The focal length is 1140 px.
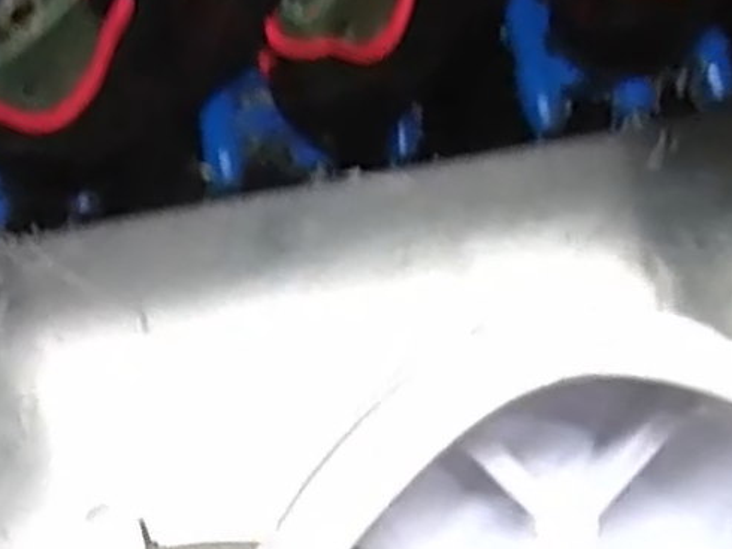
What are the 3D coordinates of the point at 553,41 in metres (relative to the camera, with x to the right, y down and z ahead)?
(0.083, -0.103, 0.499)

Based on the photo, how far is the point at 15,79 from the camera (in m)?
0.434

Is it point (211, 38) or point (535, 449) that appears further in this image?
point (211, 38)

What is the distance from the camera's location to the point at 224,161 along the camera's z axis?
492 millimetres

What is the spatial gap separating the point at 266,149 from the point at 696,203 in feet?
0.597

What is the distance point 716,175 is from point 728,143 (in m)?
0.017

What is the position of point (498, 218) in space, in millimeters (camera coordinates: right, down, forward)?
(50, -21, 431)

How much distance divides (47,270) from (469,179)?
16.8 cm

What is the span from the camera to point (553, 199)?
43.3cm

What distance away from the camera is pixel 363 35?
0.442 metres

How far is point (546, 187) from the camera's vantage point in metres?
0.436

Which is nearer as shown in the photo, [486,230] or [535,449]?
[535,449]

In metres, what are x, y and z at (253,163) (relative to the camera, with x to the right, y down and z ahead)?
(-0.049, -0.048, 0.492)

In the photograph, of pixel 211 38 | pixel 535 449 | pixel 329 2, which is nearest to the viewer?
pixel 535 449

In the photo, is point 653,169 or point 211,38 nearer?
point 653,169

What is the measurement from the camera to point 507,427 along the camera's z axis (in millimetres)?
143

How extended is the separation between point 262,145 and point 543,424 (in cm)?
36.3

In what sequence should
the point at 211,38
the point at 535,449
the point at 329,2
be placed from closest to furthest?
the point at 535,449
the point at 329,2
the point at 211,38

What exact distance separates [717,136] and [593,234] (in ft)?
0.224

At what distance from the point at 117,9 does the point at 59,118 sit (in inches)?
1.93

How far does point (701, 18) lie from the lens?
49.4cm

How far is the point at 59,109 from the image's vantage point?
0.446m

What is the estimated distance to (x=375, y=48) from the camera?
440 mm
